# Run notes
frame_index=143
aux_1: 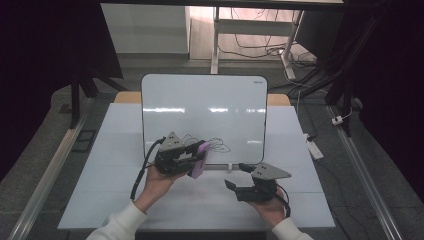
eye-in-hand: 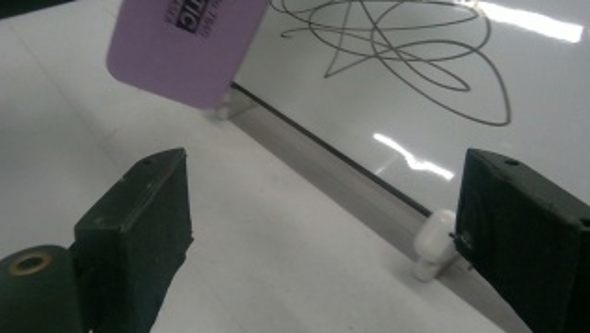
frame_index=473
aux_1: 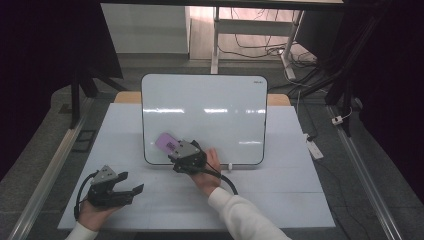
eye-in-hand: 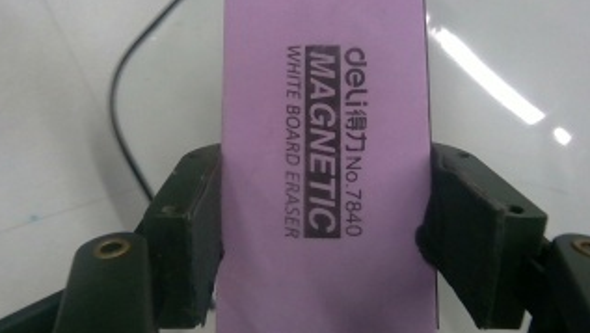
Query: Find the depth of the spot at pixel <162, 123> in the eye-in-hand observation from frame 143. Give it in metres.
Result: 0.287
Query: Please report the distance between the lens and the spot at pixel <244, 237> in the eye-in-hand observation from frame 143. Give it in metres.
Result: 0.211
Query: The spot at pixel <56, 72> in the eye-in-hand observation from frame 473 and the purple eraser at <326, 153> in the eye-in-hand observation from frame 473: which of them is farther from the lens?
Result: spot at pixel <56, 72> in the eye-in-hand observation from frame 473
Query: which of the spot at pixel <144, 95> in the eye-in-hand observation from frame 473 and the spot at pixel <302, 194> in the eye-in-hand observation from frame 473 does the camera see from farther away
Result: spot at pixel <144, 95> in the eye-in-hand observation from frame 473
